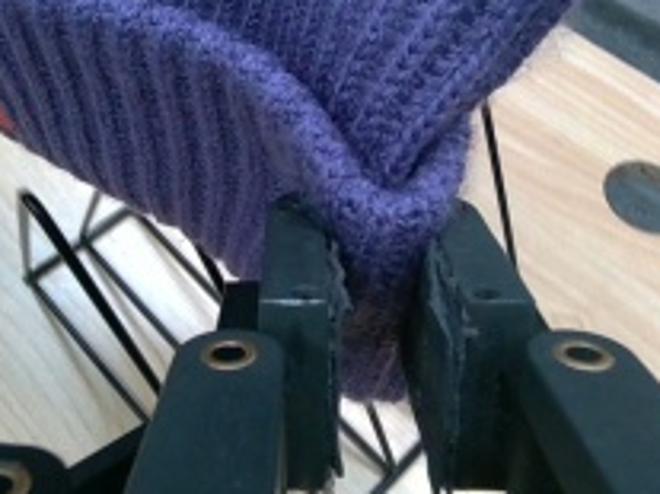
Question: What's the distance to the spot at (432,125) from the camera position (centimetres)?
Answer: Roughly 9.2 centimetres

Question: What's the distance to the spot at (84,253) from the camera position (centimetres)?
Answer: Roughly 35.1 centimetres

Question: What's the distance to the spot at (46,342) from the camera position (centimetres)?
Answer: Roughly 32.8 centimetres

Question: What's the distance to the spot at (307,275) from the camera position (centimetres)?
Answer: Roughly 8.4 centimetres

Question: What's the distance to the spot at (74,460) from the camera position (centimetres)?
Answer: Roughly 30.3 centimetres

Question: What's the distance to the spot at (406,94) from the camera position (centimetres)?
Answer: Roughly 9.3 centimetres

